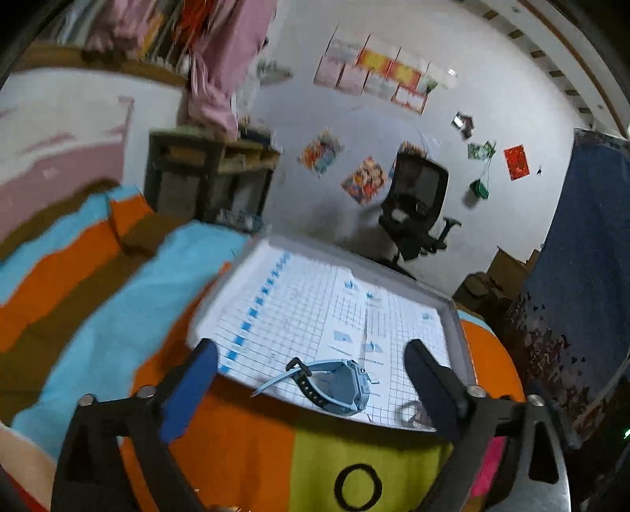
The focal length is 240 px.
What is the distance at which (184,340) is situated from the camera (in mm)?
251

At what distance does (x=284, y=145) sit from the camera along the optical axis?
6.128ft

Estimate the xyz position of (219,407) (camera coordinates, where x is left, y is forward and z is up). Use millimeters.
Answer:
(88, 196, -129)

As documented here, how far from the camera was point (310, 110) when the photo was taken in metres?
1.707

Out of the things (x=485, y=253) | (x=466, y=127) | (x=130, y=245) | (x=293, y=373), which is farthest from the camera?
(x=485, y=253)

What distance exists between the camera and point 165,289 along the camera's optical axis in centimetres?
33.4

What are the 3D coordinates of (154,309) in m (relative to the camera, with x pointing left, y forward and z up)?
(0.223, 0.290, -0.051)

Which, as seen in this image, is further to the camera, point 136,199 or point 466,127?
point 466,127

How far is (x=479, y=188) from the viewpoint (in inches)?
67.82

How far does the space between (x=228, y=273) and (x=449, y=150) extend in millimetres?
2255

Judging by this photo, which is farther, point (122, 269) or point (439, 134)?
point (439, 134)

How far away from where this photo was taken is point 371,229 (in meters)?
2.131

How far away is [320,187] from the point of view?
2010mm

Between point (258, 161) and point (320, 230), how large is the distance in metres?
0.936

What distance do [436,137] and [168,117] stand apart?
6.650ft

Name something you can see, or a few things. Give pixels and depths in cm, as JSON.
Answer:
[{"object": "black office chair", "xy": [416, 205], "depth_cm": 145.0}, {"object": "watch", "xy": [334, 384], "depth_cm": 20.8}, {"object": "tray", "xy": [458, 334], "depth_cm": 33.0}]

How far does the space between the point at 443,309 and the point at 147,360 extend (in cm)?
46.0

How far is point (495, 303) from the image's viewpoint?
3.569 ft
